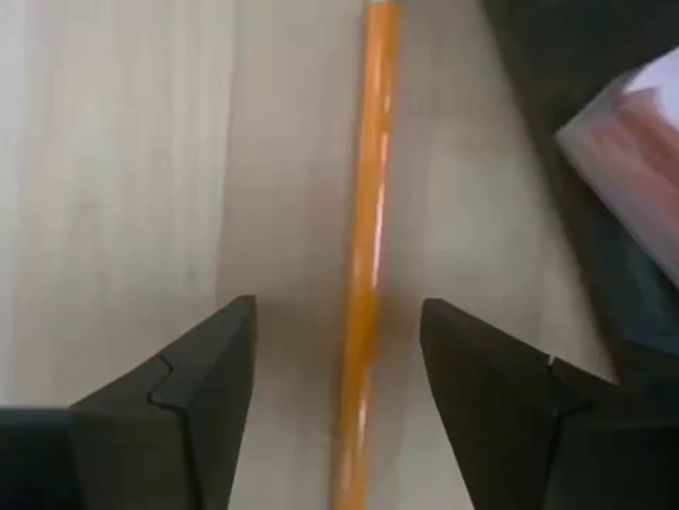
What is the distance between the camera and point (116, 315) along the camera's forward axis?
10.1cm

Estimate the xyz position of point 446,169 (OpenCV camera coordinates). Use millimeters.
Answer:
(25, -20, 110)

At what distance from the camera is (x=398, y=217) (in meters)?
0.110

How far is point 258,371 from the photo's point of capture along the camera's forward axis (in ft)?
0.351

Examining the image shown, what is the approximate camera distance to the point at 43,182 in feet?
0.318

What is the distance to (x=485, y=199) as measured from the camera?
0.369 feet

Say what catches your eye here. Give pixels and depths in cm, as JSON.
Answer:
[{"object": "orange pencil", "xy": [368, 213], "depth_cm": 10.8}]

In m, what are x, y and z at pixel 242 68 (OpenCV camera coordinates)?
(-0.022, -0.042, 0.102)

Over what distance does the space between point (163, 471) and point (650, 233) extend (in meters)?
0.115

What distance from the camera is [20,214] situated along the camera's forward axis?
9.7 cm

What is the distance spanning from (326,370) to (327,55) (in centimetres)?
7.3

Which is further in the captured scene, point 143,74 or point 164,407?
point 143,74

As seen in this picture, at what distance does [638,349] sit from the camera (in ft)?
0.392

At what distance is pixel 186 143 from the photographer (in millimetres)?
101

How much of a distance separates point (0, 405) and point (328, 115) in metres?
0.101

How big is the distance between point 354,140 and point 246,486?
0.280 feet

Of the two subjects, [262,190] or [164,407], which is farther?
[262,190]
